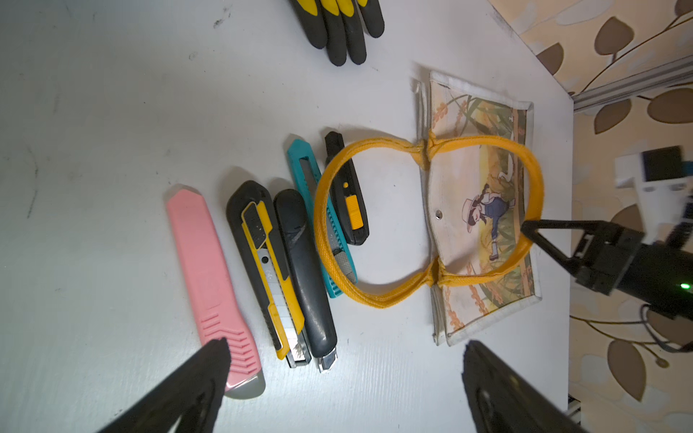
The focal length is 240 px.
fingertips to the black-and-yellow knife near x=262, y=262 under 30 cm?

Yes

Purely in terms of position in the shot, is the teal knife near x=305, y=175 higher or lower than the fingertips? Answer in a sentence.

The teal knife near x=305, y=175 is higher in the shot.

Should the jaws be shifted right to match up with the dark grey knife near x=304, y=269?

No

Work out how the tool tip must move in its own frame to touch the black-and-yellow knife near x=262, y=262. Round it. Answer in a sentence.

The gripper should go 7 cm left, 3 cm down and 9 cm forward.

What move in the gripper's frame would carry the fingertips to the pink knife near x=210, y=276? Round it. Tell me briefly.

Move 10 cm left, 3 cm down and 8 cm forward.

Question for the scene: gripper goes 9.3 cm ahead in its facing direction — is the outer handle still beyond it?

Yes

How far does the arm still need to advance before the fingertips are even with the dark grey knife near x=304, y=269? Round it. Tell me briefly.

10 cm more.

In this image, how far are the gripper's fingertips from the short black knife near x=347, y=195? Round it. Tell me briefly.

About 16 cm.

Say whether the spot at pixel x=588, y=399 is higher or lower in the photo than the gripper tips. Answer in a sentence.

In the photo, the spot at pixel x=588, y=399 appears lower than the gripper tips.

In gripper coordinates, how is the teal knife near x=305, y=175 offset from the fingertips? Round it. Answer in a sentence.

The fingertips need to go 4 cm left, 2 cm up and 15 cm forward.

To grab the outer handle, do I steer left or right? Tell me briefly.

Looks like left.

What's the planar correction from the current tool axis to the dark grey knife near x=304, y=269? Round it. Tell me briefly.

It's 4 cm left and 5 cm down.

